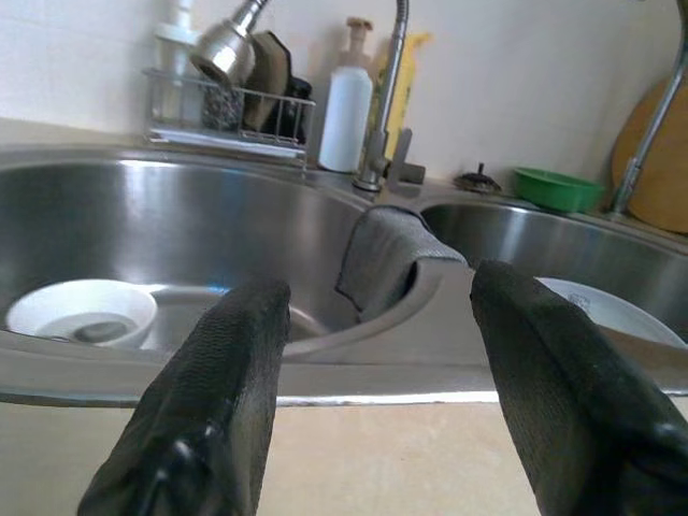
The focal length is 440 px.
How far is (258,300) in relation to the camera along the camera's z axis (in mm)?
83

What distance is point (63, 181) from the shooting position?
0.433m

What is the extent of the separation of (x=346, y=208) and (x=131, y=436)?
17.66 inches

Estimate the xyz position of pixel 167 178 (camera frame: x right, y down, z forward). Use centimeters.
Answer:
(-20.2, -8.7, 50.0)

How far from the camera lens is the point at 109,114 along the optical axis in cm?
55.7

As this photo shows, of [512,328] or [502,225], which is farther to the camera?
[502,225]

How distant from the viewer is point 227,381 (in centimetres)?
6.1

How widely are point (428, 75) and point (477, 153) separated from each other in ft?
0.515

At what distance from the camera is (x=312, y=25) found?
0.576 metres

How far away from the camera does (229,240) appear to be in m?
0.538

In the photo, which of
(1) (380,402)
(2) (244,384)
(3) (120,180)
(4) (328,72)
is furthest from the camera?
(4) (328,72)

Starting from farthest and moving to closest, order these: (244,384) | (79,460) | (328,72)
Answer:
(328,72), (79,460), (244,384)

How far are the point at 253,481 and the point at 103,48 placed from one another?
2.000 ft

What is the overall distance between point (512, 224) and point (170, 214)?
46.4cm

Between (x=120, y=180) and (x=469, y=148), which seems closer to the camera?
(x=120, y=180)

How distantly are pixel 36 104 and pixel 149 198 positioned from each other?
204mm

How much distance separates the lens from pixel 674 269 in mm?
552

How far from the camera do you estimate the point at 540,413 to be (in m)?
0.070

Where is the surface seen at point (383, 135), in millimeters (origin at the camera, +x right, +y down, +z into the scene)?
(49, -146, 537)

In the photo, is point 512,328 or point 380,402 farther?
point 380,402

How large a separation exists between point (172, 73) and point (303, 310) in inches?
12.78

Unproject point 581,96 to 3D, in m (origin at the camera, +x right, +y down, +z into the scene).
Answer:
(0.406, -0.270, 0.739)

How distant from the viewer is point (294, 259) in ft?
1.746
